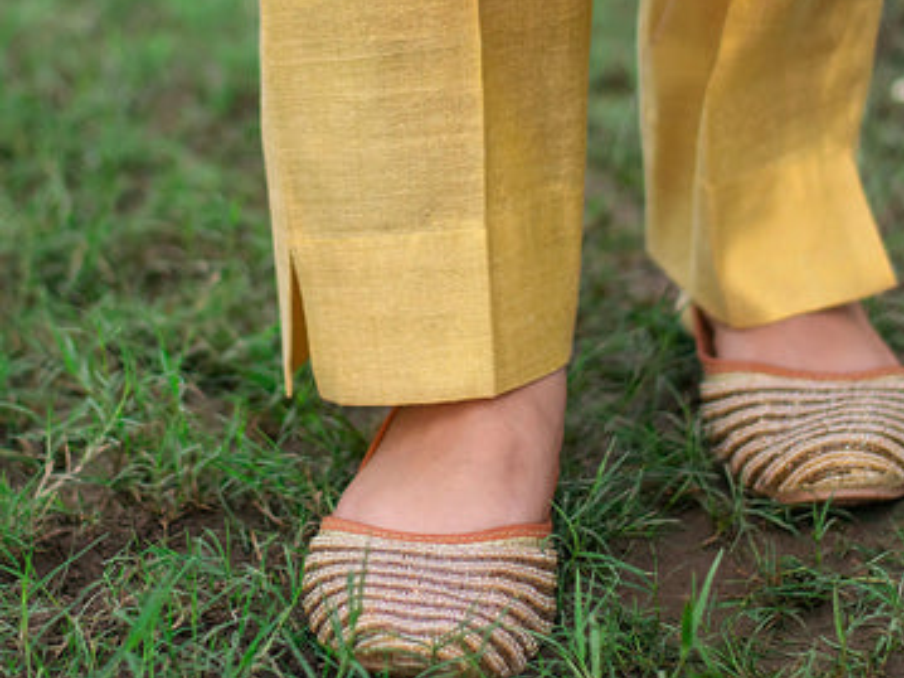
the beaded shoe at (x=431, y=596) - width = 9.6 centimetres.
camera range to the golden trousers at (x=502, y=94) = 98.7 centimetres.
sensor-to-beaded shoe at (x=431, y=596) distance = 96.7 centimetres.
